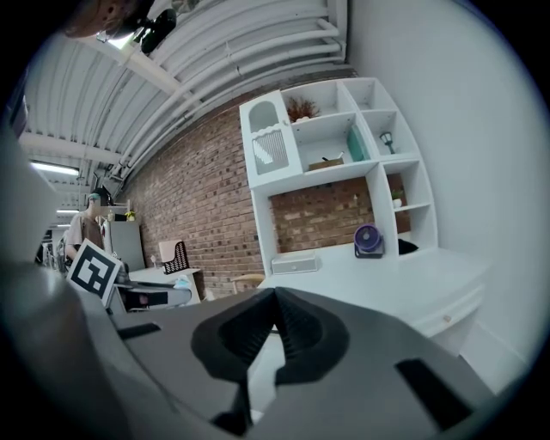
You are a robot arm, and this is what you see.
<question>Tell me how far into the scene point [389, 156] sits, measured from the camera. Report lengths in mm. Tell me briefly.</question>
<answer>Roughly 504 millimetres.</answer>
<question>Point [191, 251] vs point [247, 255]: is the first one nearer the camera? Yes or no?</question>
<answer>no</answer>
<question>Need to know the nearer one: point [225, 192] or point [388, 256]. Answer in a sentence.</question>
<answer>Point [388, 256] is in front.</answer>
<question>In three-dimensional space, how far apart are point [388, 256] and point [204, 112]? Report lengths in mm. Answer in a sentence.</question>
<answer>I'd say 2226 millimetres.</answer>
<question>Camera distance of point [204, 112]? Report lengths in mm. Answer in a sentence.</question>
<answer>It's 1197 millimetres away.</answer>
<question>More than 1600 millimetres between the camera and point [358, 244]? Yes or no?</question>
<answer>no</answer>
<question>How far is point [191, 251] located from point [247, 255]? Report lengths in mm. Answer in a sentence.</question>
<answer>They're about 683 millimetres apart.</answer>
